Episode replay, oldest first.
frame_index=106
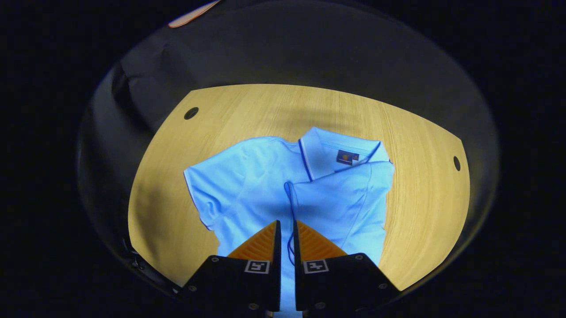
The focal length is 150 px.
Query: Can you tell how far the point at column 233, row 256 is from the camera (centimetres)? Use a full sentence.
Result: Looking through the camera, the point at column 233, row 256 is about 7.6 centimeters away.
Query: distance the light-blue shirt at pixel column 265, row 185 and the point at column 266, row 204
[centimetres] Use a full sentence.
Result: The direct distance between the light-blue shirt at pixel column 265, row 185 and the point at column 266, row 204 works out to 3.7 centimeters.
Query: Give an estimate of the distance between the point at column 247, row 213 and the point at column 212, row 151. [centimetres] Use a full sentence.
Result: The estimated distance from the point at column 212, row 151 to the point at column 247, row 213 is 18.1 centimeters.
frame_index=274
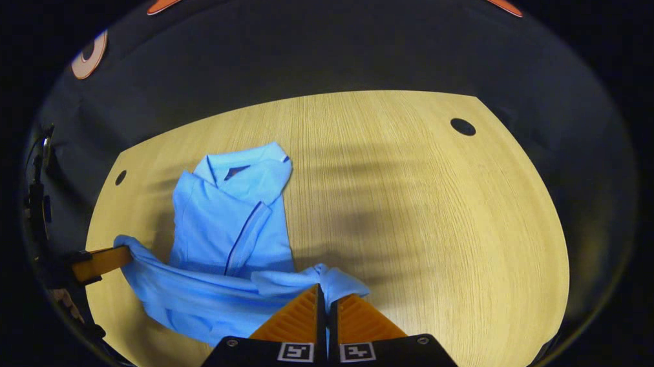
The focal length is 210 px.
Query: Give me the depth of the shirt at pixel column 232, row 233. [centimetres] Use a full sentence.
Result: The range from the camera to the shirt at pixel column 232, row 233 is 25.7 centimeters.
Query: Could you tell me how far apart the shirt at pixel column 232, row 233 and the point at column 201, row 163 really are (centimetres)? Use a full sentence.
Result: The point at column 201, row 163 lies at a distance from the shirt at pixel column 232, row 233 of about 18.9 centimeters.
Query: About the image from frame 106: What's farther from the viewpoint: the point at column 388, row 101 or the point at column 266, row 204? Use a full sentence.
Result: Between the point at column 388, row 101 and the point at column 266, row 204, the object deeper in the scene is the point at column 388, row 101.
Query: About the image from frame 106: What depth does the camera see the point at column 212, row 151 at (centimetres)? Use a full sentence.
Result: Looking through the camera, the point at column 212, row 151 is about 29.9 centimeters away.
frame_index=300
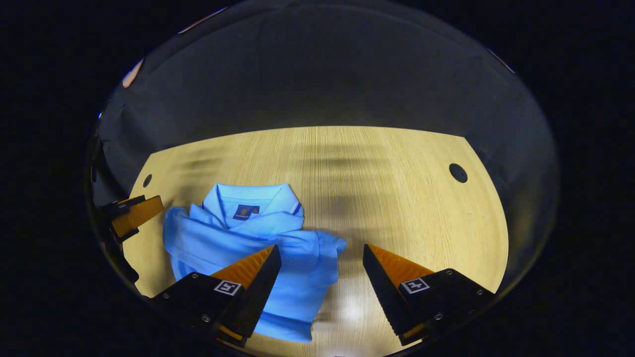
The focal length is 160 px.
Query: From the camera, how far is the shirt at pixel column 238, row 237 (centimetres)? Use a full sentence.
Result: From the viewpoint of this photo, the shirt at pixel column 238, row 237 is 20.5 centimeters away.
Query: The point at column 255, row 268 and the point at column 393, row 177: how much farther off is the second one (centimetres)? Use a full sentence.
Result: Relative to the camera, the point at column 393, row 177 is deeper than the point at column 255, row 268 by 17.9 centimeters.
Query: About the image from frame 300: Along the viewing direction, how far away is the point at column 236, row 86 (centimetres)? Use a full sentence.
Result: The point at column 236, row 86 is at a depth of 24.4 centimeters.
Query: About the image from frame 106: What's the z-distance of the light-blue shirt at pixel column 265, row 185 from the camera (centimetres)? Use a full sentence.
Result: Looking through the camera, the light-blue shirt at pixel column 265, row 185 is about 23.8 centimeters away.
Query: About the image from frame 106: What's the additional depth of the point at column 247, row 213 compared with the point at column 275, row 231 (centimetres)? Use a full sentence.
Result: The extra depth of the point at column 247, row 213 over the point at column 275, row 231 is 10.1 centimeters.
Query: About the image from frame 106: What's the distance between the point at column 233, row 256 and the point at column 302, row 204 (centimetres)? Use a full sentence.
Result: The segment joining the point at column 233, row 256 and the point at column 302, row 204 has a length of 15.4 centimeters.
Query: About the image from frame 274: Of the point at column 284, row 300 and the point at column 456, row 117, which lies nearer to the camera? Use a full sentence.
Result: Between the point at column 284, row 300 and the point at column 456, row 117, the one that comes first in depth is the point at column 284, row 300.
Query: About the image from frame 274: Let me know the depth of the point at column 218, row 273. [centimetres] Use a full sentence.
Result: The distance between the camera and the point at column 218, row 273 comes out to 22.1 centimeters.
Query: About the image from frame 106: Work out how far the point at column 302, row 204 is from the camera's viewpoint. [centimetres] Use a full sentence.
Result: The camera is separated from the point at column 302, row 204 by 21.5 centimeters.
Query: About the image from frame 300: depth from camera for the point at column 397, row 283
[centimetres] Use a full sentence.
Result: The estimated depth of the point at column 397, row 283 from the camera is 7.0 centimeters.
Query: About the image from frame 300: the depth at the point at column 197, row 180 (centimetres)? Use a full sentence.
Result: The depth of the point at column 197, row 180 is 31.1 centimeters.
